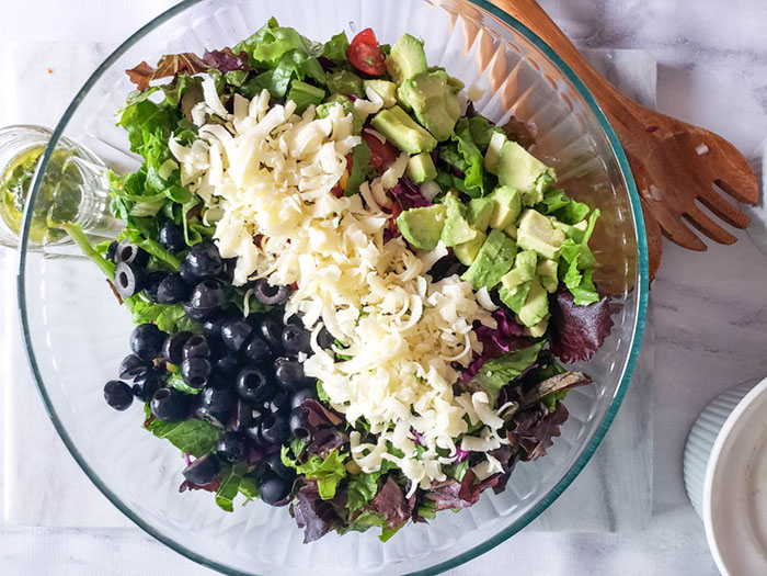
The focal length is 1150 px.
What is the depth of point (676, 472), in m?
0.518
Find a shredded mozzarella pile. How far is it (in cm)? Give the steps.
Location: (344, 277)
Opposite edges: (206, 79), (485, 471)
Apparent size = √((485 − 206)² + (471 − 79)²) = 481 px
True size ≈ 17.1 cm
Distance from the camera = focal length × true size / apparent size = 1150 × 17.1 / 481 = 40.9 cm
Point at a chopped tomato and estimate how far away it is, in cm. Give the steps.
Location: (366, 54)
Opposite edges: (359, 33), (375, 75)
Apparent size = √((375 − 359)² + (75 − 33)²) = 45 px
True size ≈ 1.7 cm
Distance from the camera = focal length × true size / apparent size = 1150 × 1.7 / 45 = 43.4 cm
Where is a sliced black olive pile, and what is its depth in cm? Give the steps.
Location: (218, 364)
Opposite edges: (128, 244), (290, 487)
Apparent size = √((290 − 128)² + (487 − 244)²) = 292 px
True size ≈ 11.0 cm
Distance from the camera = focal length × true size / apparent size = 1150 × 11.0 / 292 = 43.3 cm
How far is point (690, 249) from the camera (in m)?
0.507
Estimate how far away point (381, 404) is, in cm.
40.5
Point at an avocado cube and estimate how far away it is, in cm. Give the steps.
Location: (431, 102)
Opposite edges: (412, 77), (451, 133)
Apparent size = √((451 − 412)² + (133 − 77)²) = 68 px
True size ≈ 2.5 cm
Distance from the camera = focal length × true size / apparent size = 1150 × 2.5 / 68 = 42.3 cm
